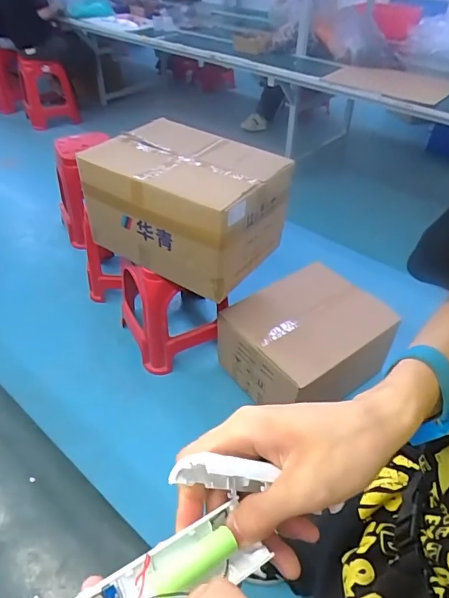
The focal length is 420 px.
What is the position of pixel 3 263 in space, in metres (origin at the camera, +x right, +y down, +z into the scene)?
(-1.001, -0.161, 1.920)

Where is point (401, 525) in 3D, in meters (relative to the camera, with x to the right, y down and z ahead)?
(0.145, 0.184, 0.346)

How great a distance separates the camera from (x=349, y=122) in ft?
7.771

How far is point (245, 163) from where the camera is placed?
1.172 meters

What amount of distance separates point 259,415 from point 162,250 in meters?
0.994

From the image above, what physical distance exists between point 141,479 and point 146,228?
79.2cm

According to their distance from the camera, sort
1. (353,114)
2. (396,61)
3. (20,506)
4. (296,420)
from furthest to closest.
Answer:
(353,114) → (396,61) → (20,506) → (296,420)

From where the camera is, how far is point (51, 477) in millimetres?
547

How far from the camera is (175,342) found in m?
1.454

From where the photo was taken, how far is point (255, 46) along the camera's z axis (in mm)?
2077

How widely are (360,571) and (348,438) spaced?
212 mm

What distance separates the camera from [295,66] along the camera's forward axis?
207.0 cm

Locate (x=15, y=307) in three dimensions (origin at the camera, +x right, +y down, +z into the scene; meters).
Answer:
(-0.876, 0.035, 1.775)

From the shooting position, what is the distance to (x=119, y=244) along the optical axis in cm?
128.4

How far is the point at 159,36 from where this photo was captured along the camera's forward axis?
229.3cm

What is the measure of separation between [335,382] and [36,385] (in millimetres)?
963

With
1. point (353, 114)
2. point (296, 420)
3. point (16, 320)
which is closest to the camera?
point (296, 420)

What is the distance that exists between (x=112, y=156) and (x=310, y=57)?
54.86 inches

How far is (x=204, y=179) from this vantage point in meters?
1.164

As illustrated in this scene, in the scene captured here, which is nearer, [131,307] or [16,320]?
[131,307]

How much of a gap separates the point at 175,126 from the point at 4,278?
106.7 centimetres

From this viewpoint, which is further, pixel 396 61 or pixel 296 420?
pixel 396 61
